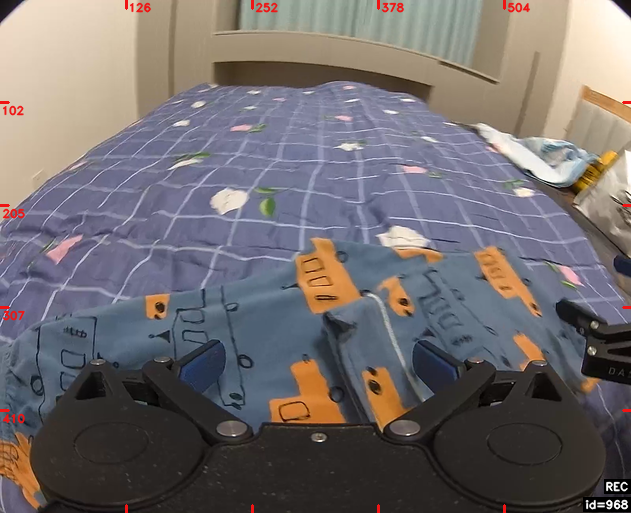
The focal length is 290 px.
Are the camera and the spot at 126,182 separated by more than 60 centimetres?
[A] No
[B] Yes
[A] No
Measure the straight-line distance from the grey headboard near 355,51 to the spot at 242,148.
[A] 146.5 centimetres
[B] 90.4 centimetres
[A] 146.5 centimetres
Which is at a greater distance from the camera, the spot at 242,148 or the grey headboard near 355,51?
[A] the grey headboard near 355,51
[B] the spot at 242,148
[A] the grey headboard near 355,51
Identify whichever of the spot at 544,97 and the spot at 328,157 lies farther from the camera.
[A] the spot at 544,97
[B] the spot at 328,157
[A] the spot at 544,97
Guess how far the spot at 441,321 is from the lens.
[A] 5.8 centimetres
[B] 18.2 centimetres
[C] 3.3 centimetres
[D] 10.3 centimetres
[B] 18.2 centimetres
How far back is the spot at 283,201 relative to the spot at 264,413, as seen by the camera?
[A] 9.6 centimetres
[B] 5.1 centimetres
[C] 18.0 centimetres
[C] 18.0 centimetres
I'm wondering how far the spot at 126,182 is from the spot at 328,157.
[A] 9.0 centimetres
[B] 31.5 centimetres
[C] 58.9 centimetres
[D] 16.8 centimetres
[B] 31.5 centimetres
